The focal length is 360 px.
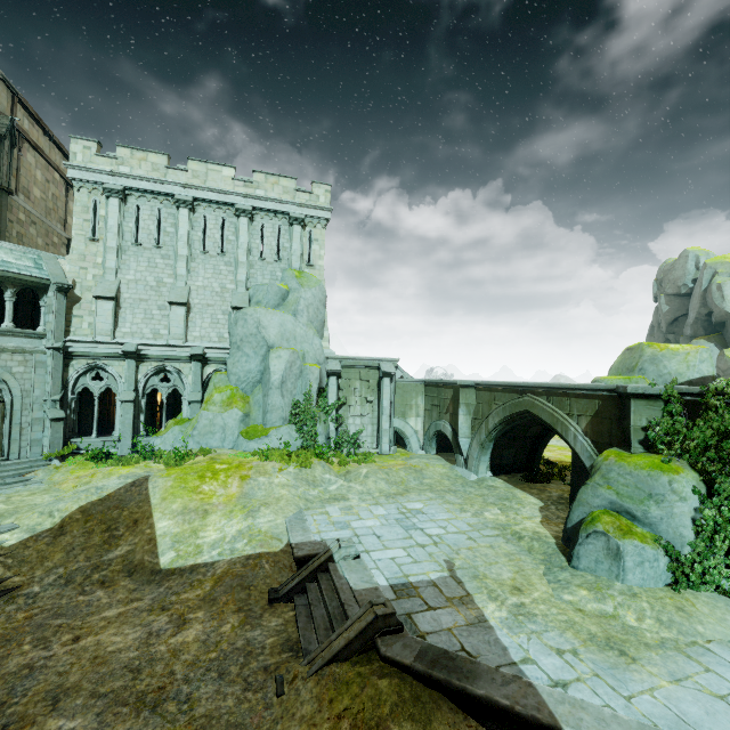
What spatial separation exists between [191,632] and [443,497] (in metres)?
10.3

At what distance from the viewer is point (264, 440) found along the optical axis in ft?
60.8

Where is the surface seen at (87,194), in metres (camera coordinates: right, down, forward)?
(-14.76, -9.06, 19.39)

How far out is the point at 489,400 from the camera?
17875 mm

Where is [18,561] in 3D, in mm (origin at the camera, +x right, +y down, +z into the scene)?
(-9677, 5500, 10203)

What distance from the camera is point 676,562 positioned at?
28.7 ft

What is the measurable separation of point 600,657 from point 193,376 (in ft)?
65.1

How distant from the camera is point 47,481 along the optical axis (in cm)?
1595

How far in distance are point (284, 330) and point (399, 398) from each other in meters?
8.80

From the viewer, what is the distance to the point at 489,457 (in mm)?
19031

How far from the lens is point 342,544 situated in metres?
10.1

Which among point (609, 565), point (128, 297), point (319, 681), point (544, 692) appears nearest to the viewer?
point (544, 692)

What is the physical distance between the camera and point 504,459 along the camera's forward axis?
63.4ft

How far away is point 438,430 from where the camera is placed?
2233 centimetres

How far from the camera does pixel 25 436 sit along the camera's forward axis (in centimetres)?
1736

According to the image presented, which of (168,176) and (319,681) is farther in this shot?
(168,176)

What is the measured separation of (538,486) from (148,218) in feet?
80.8

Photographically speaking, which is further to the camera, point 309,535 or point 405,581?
point 309,535

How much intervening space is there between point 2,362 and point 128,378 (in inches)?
191

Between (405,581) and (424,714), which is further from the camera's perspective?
(405,581)

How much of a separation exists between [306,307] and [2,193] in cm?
1699

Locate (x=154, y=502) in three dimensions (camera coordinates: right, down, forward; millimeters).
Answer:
(-7482, 4886, 12977)

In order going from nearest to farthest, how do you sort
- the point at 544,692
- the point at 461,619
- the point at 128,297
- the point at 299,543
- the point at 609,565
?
the point at 544,692 < the point at 461,619 < the point at 609,565 < the point at 299,543 < the point at 128,297
